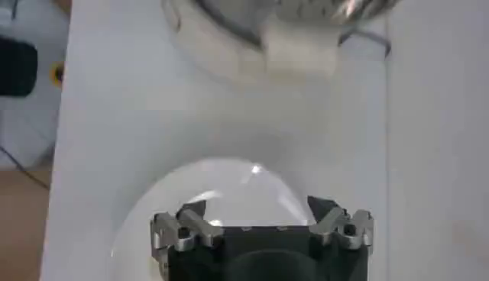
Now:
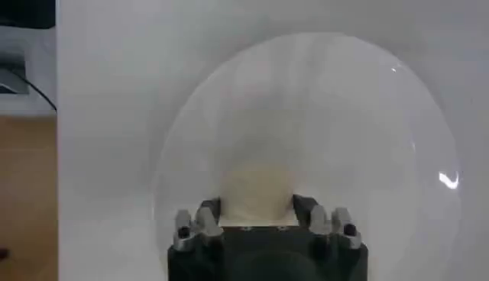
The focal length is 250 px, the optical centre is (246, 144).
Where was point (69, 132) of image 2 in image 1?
[54, 221]
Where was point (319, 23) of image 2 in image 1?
[226, 145]
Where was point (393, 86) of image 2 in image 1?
[270, 186]
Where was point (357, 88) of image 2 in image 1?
[248, 187]
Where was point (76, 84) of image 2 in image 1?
[62, 189]
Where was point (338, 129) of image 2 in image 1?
[235, 213]
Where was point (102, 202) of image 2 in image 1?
[73, 267]
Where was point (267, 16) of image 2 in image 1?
[192, 143]
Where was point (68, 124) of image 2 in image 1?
[54, 215]
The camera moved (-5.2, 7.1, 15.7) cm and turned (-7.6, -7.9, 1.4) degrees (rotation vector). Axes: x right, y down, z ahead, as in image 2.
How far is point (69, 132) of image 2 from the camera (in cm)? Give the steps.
In image 1: (54, 221)
Lens distortion: small
Corrected for the turn = (54, 221) rotated by (7.6, 7.9, -1.4) degrees = (110, 185)
Parallax in y = 185 - 132 = 53 px
Pixels from centre = 185 - 144 = 41 px
Depth = (focal length * move down - pixels from centre * move ahead) / parallax = (250 * 7.1 - 41 * 15.7) / 53 = (1775 - 643.7) / 53 = 1131.3 / 53 = 21.3 cm
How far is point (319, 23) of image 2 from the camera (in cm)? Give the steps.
In image 1: (226, 145)
Lens distortion: small
Corrected for the turn = (226, 145) rotated by (7.6, 7.9, -1.4) degrees = (260, 112)
Parallax in y = 112 - 23 = 89 px
Pixels from centre = 112 - 144 = -32 px
Depth = (focal length * move down - pixels from centre * move ahead) / parallax = (250 * 7.1 - (-32) * 15.7) / 89 = (1775 - (-502.4)) / 89 = 2277.4 / 89 = 25.6 cm
